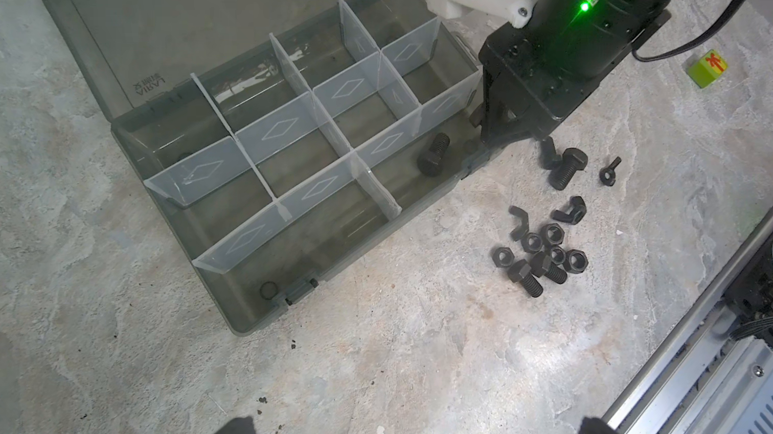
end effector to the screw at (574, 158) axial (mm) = 289
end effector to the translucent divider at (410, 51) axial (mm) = 320
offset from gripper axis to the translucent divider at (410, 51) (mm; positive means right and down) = -8, -86
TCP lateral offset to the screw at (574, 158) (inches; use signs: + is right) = 6.4
